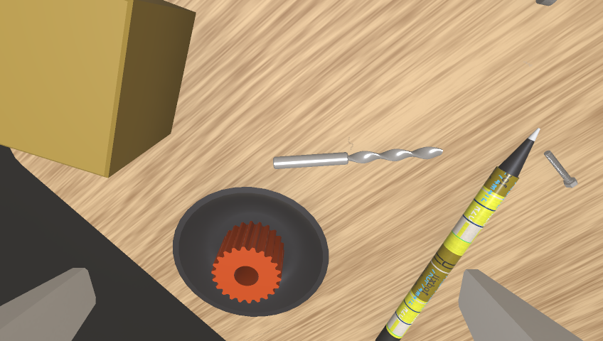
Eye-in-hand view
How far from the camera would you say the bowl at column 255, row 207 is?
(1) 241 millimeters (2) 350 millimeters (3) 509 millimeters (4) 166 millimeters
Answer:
(4)
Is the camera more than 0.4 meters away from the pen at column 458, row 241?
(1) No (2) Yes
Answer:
(1)
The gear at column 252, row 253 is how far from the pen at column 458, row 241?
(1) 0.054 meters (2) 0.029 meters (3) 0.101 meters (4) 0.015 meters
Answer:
(3)
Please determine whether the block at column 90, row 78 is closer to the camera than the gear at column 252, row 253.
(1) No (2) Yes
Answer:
(2)
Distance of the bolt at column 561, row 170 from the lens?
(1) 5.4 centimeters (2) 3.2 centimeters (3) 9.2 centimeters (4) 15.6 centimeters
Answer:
(4)
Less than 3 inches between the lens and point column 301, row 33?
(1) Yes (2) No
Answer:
(2)
